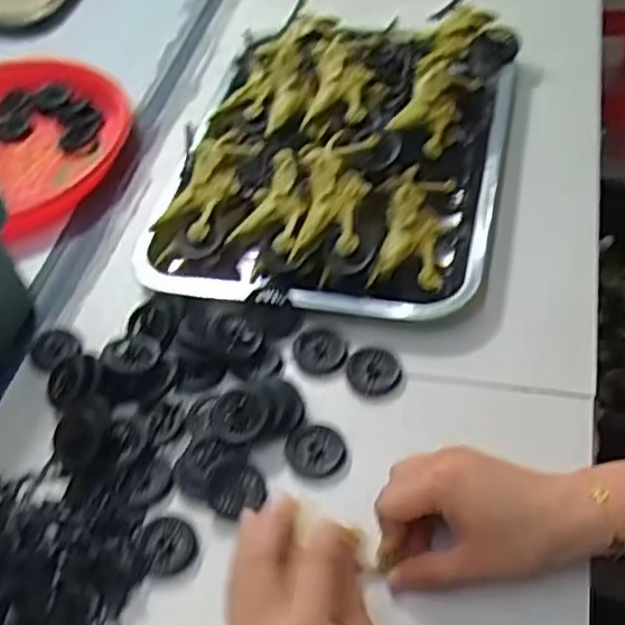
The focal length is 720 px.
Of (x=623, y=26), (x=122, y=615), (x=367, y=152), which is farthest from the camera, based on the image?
(x=623, y=26)

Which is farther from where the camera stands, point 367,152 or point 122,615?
point 367,152

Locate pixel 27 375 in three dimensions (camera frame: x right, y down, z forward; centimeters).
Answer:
(-20.0, 4.6, 51.1)

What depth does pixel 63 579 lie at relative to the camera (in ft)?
1.250

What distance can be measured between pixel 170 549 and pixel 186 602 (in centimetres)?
3.1

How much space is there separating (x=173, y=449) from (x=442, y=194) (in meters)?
0.270

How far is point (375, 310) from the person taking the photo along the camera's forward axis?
49.5cm

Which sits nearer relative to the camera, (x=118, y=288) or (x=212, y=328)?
(x=212, y=328)

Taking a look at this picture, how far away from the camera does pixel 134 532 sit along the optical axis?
1.377 ft

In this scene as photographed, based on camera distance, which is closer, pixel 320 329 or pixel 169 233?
pixel 320 329

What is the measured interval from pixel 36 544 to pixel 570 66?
0.862 meters

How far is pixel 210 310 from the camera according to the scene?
0.529 metres

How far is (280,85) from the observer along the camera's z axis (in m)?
0.598

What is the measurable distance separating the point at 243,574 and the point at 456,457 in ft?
0.428

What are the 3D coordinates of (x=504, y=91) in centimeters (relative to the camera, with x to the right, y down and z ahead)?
(16.1, -18.3, 61.5)

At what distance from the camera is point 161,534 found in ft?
1.353

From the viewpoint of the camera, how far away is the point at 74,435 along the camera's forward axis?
0.447 m

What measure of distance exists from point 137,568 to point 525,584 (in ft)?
0.706

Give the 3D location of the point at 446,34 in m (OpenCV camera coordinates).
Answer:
(0.117, -0.239, 0.644)

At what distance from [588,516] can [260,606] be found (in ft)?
0.573

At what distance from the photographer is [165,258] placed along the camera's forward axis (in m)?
0.555

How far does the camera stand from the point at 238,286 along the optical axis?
20.66 inches

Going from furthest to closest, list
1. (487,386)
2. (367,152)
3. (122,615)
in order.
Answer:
(367,152) > (487,386) > (122,615)
